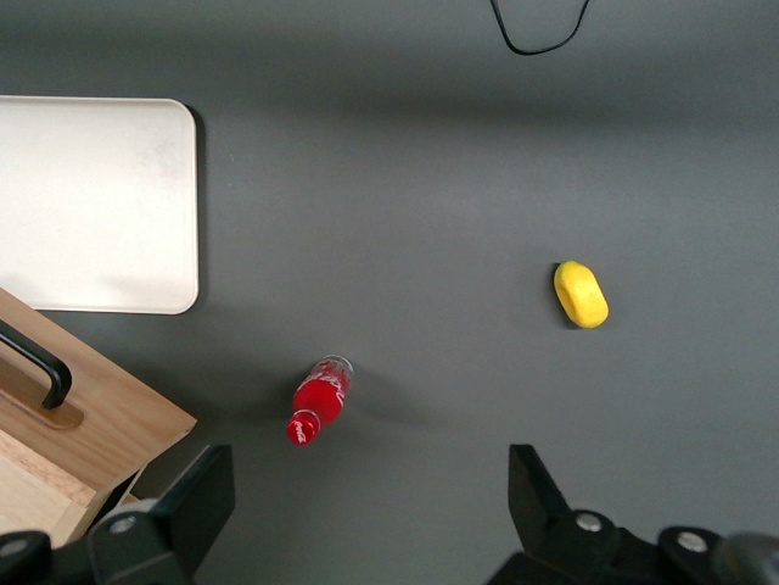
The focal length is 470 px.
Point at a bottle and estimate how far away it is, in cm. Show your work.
Position in the image: (318, 402)
Endpoints: (299, 386), (337, 414)
Apparent span = sqrt((337 - 299)**2 + (414 - 386)**2) = 47 px
True span ~ 5.1 cm
Distance = focal length * true span / apparent span = 470 * 5.1 / 47 = 51.0 cm
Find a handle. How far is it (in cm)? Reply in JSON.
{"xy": [55, 368], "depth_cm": 34.5}
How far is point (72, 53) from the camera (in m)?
0.580
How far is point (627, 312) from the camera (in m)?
0.599
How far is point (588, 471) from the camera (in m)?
0.624
